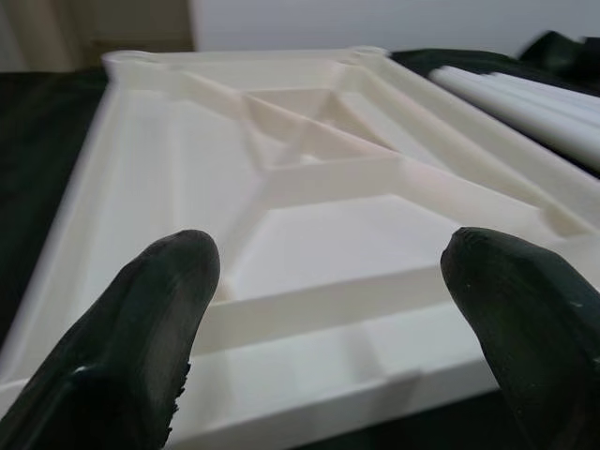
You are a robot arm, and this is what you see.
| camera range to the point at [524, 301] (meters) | 0.071 |
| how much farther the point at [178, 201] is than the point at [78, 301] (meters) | 0.069 |
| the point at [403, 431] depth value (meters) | 0.146 |
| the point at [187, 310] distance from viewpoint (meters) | 0.081 |
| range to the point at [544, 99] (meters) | 0.440 |
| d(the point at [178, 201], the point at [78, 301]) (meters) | 0.086 |
